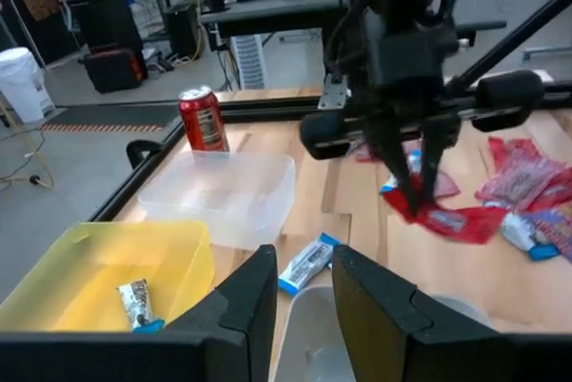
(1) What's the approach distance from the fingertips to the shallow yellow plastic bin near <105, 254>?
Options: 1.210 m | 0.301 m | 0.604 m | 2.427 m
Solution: 0.301 m
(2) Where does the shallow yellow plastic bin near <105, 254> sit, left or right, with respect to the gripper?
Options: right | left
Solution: left
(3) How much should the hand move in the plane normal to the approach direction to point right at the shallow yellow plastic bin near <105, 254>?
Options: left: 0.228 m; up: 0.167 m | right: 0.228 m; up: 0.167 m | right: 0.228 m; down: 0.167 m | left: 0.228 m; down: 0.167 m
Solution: left: 0.228 m; down: 0.167 m
